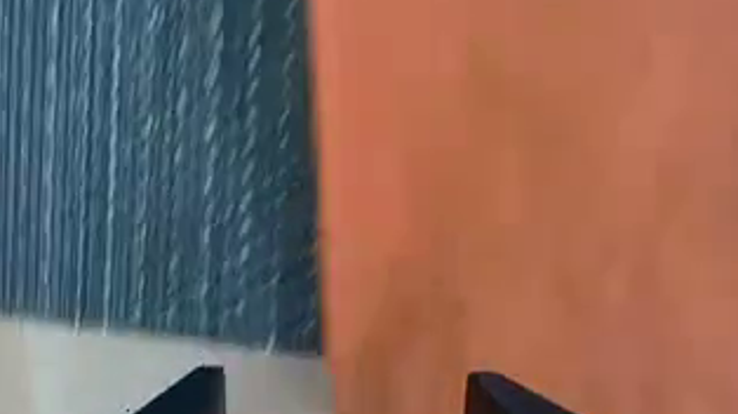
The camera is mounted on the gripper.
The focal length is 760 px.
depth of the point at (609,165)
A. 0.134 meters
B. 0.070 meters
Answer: A.
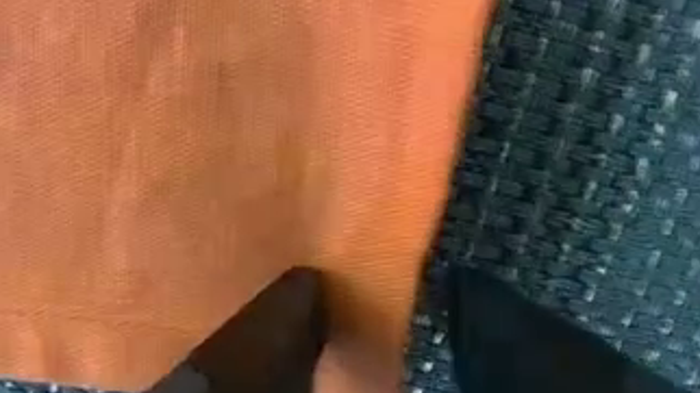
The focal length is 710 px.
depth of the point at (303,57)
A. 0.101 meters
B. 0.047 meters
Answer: A.
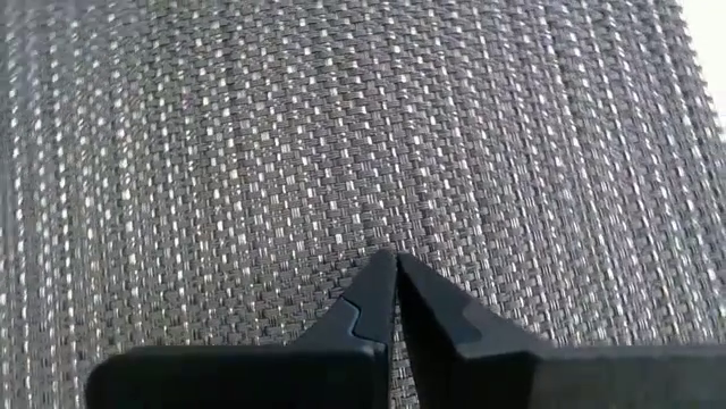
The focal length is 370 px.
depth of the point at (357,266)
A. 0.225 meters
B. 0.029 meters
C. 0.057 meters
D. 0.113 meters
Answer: D.
